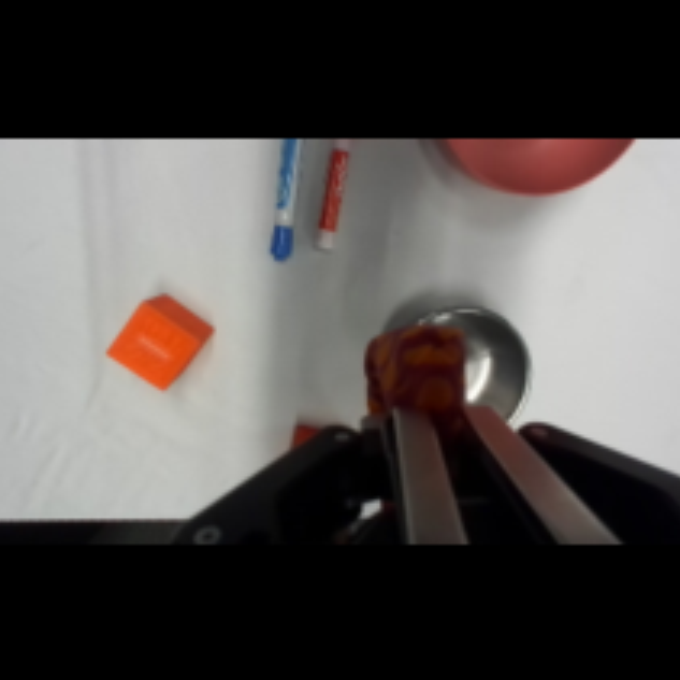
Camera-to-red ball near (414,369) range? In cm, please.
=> Around 12.2 centimeters.
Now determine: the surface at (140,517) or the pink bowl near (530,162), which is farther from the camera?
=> Looks like the surface at (140,517).
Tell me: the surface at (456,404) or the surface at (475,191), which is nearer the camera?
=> The nearer one is the surface at (456,404).
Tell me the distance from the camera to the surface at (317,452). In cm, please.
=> Close to 10.2 centimeters.
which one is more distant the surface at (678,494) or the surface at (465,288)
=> The surface at (465,288) sits farther back.
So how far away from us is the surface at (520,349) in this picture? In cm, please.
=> About 34.8 centimeters.
